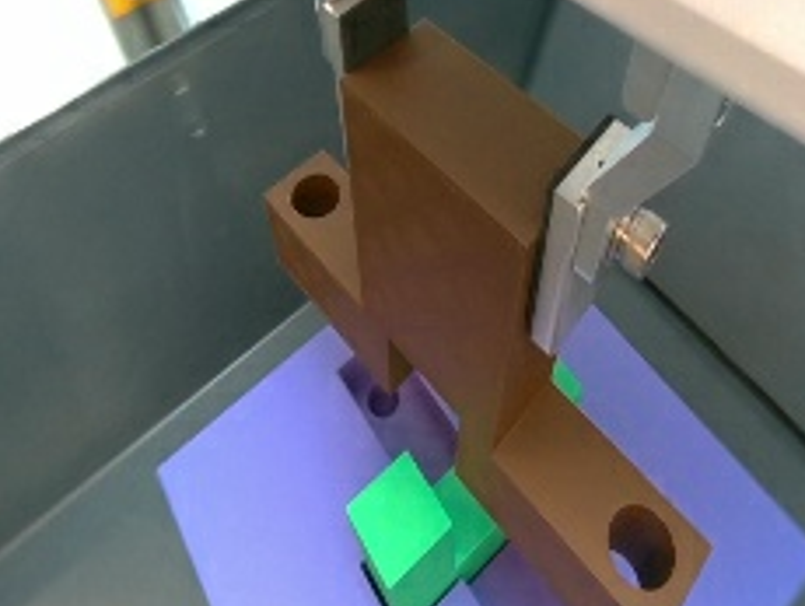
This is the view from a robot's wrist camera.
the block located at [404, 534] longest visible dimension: 0.053 m
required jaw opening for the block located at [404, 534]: 0.033 m
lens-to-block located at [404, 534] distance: 0.205 m
